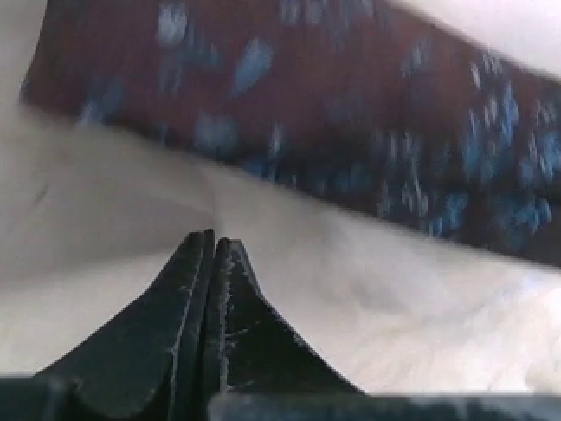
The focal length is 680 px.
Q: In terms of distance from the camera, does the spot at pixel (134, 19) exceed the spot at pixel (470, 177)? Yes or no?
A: No.
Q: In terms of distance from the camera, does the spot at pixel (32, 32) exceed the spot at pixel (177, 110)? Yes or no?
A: Yes.
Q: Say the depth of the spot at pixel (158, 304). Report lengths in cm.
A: 10.4
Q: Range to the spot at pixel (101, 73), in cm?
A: 8.6
